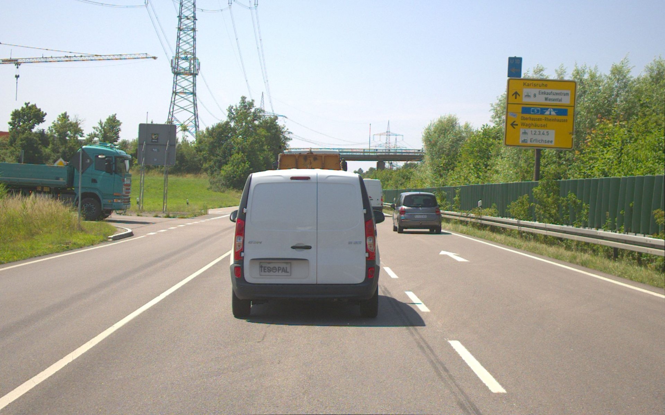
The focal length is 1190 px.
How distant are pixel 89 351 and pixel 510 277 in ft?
38.6

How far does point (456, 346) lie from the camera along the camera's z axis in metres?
11.8

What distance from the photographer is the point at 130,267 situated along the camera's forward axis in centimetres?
2348

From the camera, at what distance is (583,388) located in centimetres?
940

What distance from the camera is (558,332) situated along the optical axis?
12.9 meters

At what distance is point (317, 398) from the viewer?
28.9 feet

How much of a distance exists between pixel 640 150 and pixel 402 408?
30667 millimetres

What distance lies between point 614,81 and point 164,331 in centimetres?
3447

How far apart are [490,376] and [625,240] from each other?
52.5 feet

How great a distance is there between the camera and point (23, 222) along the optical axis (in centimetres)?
3515

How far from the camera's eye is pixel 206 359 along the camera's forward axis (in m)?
10.8

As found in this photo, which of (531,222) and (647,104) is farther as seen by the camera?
(647,104)

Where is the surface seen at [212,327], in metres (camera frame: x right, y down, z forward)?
(-1.31, 1.37, 13.23)

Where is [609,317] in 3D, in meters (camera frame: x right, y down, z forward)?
(3.51, 1.42, 14.90)

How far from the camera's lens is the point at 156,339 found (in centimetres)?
1213

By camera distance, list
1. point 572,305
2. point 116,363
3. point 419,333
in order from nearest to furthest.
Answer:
point 116,363 < point 419,333 < point 572,305

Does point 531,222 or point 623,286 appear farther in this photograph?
point 531,222

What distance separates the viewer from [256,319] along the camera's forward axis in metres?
14.0

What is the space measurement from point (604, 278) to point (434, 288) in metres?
4.32

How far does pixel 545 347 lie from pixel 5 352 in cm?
524

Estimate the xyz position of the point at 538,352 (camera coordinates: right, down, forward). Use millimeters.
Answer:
(2005, 1434, 11423)

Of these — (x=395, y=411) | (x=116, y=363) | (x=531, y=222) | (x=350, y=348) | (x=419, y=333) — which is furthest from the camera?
(x=531, y=222)

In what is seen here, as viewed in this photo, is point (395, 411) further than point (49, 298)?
No
